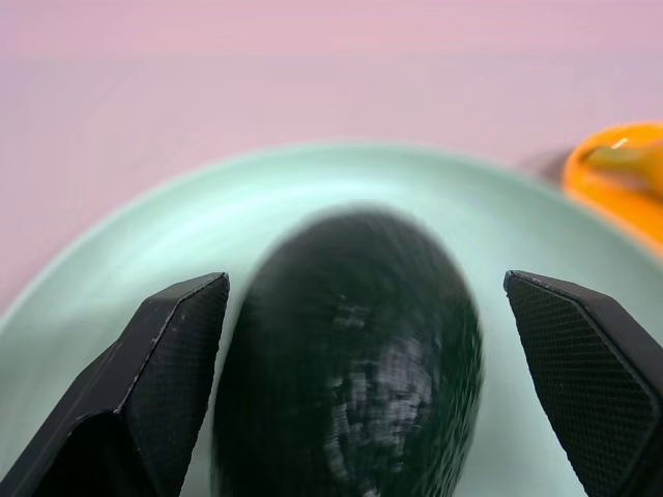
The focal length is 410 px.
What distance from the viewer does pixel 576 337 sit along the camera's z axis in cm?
7.4

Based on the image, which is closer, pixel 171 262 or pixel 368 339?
pixel 368 339

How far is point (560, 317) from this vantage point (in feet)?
0.258

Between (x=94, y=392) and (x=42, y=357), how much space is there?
83 millimetres

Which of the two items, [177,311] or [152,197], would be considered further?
[152,197]

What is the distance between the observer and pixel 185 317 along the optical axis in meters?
0.074

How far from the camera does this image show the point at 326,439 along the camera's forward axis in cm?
6.5

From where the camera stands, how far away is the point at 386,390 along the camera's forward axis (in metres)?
0.068

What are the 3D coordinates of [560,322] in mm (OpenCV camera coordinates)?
(44, 14, 79)

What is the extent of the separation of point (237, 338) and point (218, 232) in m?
0.087

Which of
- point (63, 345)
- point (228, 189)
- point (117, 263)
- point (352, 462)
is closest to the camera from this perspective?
point (352, 462)

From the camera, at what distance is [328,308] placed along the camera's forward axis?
0.077m

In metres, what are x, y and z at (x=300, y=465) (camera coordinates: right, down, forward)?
(-0.005, 0.034, 0.065)

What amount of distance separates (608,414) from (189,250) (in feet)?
0.467

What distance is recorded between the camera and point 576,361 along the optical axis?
74 mm

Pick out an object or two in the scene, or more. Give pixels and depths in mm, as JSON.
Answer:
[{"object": "dark green avocado", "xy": [352, 353], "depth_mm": 71}]

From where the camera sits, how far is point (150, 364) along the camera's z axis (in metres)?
0.063

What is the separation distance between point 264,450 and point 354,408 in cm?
1.7
